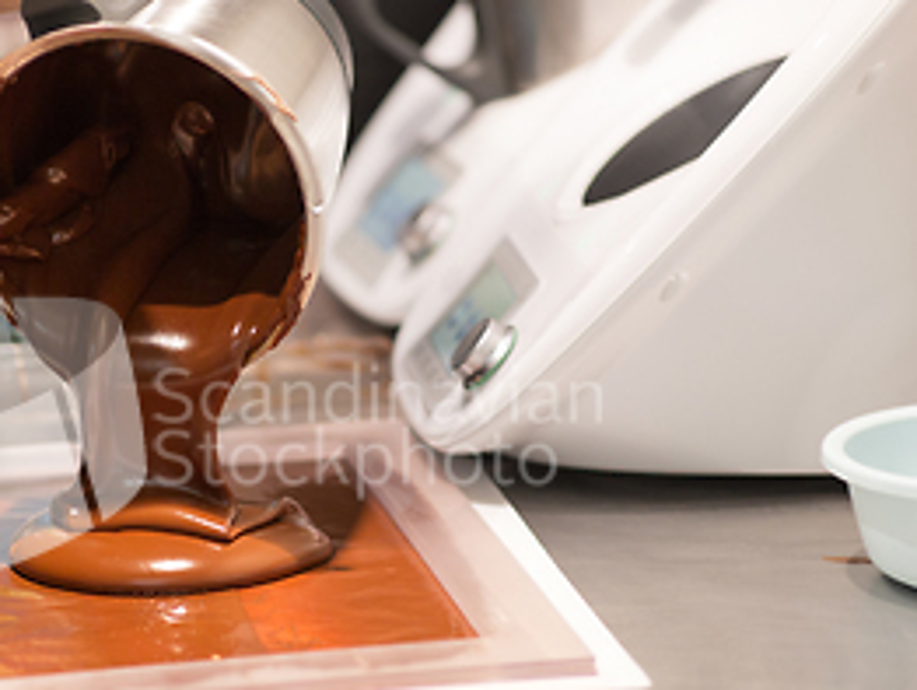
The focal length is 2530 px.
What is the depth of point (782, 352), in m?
1.219
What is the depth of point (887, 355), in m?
1.222
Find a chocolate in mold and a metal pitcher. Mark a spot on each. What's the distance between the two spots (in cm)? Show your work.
Chocolate in mold: pixel (92, 632), depth ≈ 109.9 cm
Metal pitcher: pixel (162, 40), depth ≈ 102.2 cm
Offset across the image ≈ 24.8 cm
Depth offset = 109.9 − 102.2 = 7.7 cm
Distance = √(offset across the image² + depth offset²) = √(24.8² + 7.7²) = 26.0 cm
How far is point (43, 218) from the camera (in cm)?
114.8
